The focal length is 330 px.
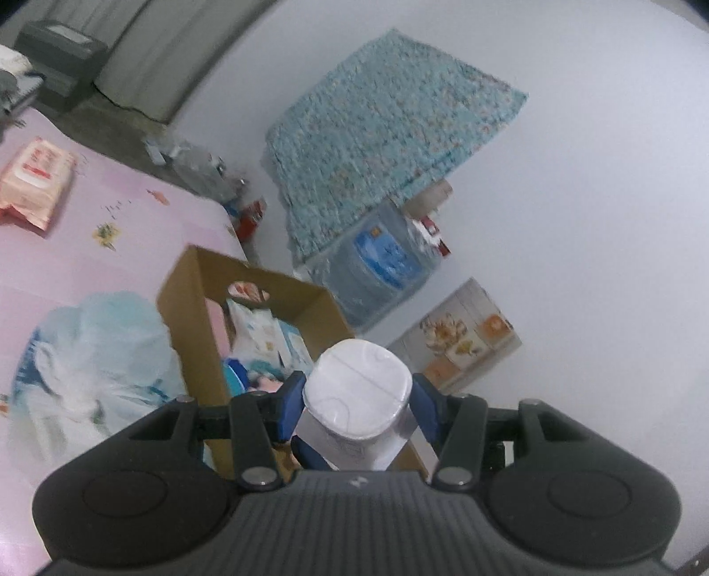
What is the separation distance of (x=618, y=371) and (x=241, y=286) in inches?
36.38

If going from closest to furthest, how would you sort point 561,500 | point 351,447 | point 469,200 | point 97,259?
1. point 561,500
2. point 351,447
3. point 97,259
4. point 469,200

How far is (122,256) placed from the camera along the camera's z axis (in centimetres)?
41.2

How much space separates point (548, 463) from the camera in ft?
0.188

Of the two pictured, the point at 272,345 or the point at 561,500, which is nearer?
the point at 561,500

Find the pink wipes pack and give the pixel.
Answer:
(38, 184)

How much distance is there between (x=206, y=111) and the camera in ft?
5.313

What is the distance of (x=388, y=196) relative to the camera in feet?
4.079

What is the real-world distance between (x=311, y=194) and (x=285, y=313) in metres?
1.051

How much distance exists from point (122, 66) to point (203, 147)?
88.1cm

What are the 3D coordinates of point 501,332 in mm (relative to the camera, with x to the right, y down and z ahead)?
(345, 74, 747)

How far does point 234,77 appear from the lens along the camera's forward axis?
152.9 centimetres

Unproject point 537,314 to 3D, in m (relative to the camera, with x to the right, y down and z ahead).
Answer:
(0.507, 0.035, 0.841)

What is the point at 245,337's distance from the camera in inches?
18.75

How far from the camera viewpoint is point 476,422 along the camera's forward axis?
83 millimetres

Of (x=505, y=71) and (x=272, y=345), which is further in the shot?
(x=505, y=71)

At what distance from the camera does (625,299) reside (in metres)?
0.702

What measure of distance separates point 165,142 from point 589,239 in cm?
222.7
